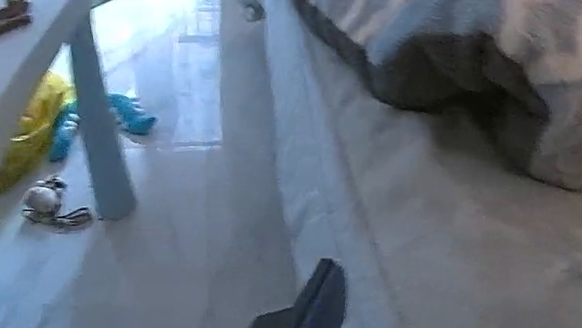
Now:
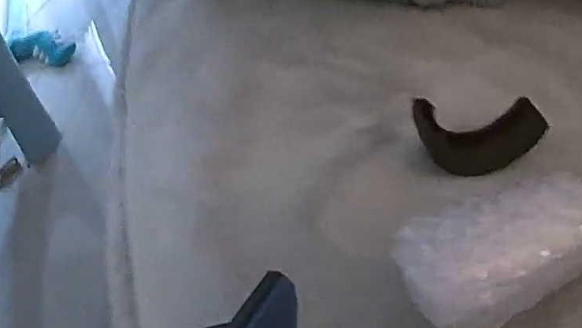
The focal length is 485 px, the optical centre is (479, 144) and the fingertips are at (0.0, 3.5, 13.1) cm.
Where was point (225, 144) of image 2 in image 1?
[492, 270]
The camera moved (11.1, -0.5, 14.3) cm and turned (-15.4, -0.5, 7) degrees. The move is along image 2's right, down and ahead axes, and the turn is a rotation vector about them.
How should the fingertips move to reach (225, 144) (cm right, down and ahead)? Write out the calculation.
In image 1: (492, 270)
Lens distortion: too large to triangulate
Depth by eye ~ 16.9 cm
Right of the camera ~ -9.8 cm
Down from the camera ~ 0.0 cm
From the fingertips = (right, down, depth) - fingertips = (-9.8, 0.0, 16.9) - (0.0, 3.5, 13.1) = (-9.8, -3.5, 3.8) cm
Would closing now pinch that exact spot? no
